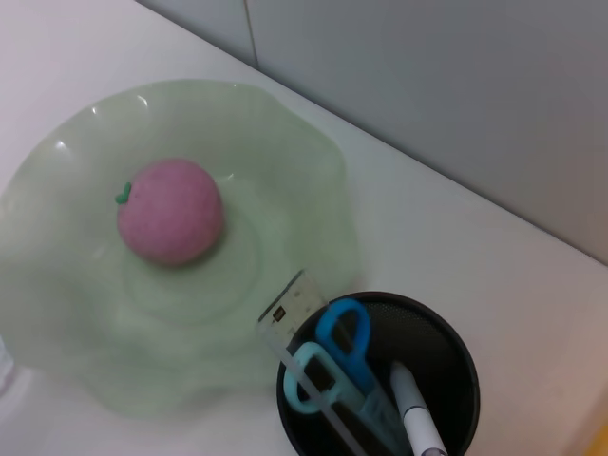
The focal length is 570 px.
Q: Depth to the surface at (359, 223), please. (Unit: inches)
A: Approximately 15 inches.
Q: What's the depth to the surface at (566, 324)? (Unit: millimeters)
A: Approximately 350 millimeters.
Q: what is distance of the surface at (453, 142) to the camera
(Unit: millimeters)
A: I'd estimate 378 millimeters.
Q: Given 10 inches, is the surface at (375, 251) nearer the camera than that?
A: No.
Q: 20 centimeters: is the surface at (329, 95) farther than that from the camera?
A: Yes.
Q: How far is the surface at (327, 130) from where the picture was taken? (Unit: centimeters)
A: I'd estimate 43 centimeters.
